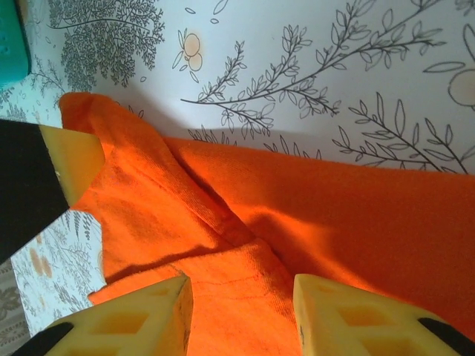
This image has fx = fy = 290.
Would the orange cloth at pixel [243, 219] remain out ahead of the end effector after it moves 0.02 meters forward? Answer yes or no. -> yes
